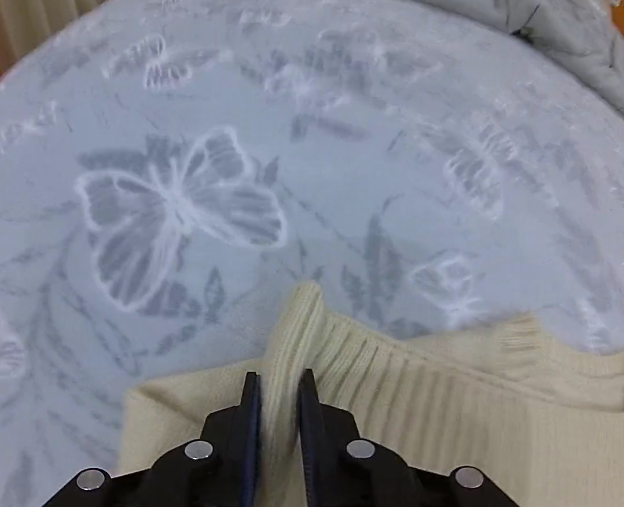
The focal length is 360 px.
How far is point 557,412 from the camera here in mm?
161

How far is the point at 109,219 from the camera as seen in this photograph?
7.28 inches

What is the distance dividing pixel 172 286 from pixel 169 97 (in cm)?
18.3

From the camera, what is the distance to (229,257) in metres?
0.18

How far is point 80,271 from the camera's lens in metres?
0.16

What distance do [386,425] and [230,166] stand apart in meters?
0.18

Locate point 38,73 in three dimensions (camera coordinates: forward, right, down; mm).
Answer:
(287, -309, -226)

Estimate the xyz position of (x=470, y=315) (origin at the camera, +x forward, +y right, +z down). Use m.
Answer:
(0.189, 0.092, 0.033)

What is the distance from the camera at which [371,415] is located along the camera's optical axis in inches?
5.61

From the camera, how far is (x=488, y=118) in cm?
33.8

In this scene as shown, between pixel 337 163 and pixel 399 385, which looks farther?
pixel 337 163

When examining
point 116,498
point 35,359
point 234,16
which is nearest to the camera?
point 116,498

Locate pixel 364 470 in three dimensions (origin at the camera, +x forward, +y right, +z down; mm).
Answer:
(67, 13, 47)

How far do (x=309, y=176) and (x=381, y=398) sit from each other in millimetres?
143

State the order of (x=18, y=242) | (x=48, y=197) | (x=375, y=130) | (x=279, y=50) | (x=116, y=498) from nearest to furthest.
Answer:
(x=116, y=498) < (x=18, y=242) < (x=48, y=197) < (x=375, y=130) < (x=279, y=50)

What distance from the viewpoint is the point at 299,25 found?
1.316 ft

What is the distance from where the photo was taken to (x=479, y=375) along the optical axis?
0.16 m

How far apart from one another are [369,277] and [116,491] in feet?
0.52

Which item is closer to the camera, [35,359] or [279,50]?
[35,359]

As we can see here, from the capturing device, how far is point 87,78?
10.93 inches

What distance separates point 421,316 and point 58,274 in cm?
19.9

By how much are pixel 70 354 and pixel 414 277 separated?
7.30 inches

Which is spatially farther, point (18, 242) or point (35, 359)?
point (18, 242)
